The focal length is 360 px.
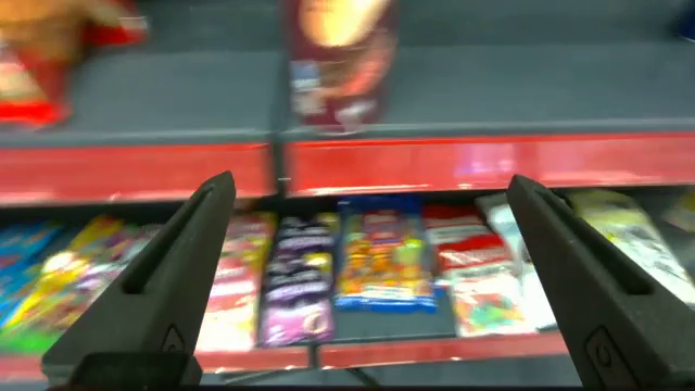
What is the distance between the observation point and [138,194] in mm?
248

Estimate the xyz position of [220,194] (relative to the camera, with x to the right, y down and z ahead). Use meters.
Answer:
(-0.039, -0.002, 0.110)

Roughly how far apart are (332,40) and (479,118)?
0.12 meters

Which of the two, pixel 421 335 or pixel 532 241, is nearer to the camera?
pixel 532 241

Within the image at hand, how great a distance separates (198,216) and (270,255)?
0.54 m

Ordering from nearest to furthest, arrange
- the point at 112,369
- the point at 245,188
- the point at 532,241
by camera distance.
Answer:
the point at 112,369 → the point at 532,241 → the point at 245,188

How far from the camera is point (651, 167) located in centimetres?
25.7

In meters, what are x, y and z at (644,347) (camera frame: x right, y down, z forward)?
(0.058, 0.028, 0.068)

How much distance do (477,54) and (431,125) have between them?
0.445 feet

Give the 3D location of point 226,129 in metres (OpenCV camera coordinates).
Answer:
(-0.084, -0.049, 0.246)

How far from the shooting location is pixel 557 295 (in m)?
0.10

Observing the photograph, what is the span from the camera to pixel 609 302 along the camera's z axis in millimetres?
78

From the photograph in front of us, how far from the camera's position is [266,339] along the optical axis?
54.3 centimetres

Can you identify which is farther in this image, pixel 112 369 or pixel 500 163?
pixel 500 163

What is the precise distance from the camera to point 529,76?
30.2cm

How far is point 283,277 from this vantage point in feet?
1.96

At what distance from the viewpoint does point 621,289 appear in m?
0.08

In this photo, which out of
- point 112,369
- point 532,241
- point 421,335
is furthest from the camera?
point 421,335

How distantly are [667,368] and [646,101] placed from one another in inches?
11.86

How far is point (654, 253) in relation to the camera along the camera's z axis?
66.0cm

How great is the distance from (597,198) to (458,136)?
675 mm

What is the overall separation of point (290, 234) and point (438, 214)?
28.0cm

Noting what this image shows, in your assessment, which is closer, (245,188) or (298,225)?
(245,188)
